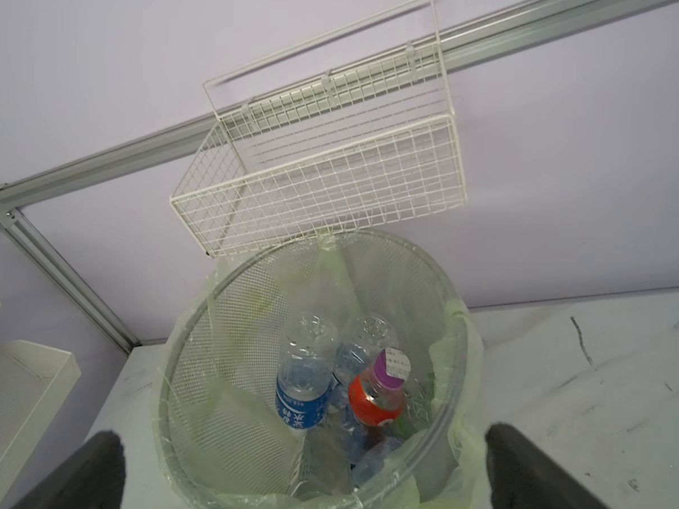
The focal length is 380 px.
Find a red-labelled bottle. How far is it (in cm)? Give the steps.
Position in the image: (375, 393)
Edge pixels: (355, 417), (409, 363)
Size in the image = √((409 - 355)² + (417 - 363)²) = 76 px
Actual size ≈ 7.5 cm
Depth = focal length × actual size / size in the image = 380 × 7.5 / 76 = 37.5 cm
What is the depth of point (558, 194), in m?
0.478
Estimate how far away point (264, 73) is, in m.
0.447
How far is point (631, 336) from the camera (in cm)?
48.7
